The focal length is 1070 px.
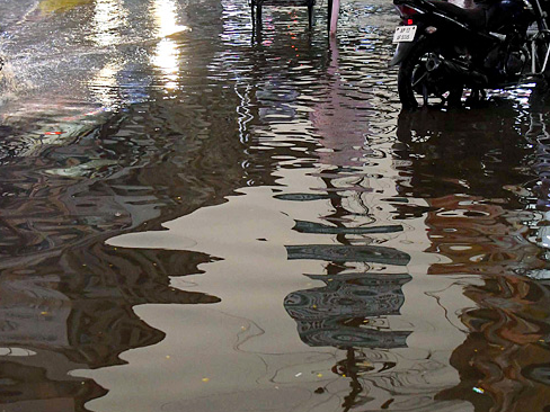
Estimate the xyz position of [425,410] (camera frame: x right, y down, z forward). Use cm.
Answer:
(46, 64, 335)

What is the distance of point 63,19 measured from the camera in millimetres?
17372

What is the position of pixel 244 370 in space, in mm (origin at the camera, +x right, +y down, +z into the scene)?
(-107, 561, 3615)

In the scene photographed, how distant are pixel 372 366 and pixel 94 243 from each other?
5.96 ft

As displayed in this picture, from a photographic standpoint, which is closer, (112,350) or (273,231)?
(112,350)

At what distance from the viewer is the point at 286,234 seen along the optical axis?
5179mm

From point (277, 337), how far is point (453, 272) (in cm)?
108

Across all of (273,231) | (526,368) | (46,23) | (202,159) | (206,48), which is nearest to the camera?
(526,368)

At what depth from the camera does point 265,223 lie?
5.39 m

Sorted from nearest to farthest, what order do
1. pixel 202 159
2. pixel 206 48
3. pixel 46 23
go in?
pixel 202 159
pixel 206 48
pixel 46 23

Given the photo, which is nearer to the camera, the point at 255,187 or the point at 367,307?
the point at 367,307

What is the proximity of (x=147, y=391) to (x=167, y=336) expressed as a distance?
0.48 meters

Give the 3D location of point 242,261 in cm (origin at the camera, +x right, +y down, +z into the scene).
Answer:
(-15, 25, 477)

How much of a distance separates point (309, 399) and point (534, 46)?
7.21m

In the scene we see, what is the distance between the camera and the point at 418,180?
639 centimetres

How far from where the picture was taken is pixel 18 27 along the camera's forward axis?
1619cm

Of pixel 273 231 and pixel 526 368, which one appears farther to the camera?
pixel 273 231

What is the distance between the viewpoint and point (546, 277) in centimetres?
463

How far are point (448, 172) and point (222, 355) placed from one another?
3208 millimetres

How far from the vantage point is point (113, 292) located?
4352 millimetres

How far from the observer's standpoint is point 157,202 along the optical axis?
5807 millimetres

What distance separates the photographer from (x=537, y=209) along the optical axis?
18.8 ft

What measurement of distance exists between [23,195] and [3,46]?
26.9 feet
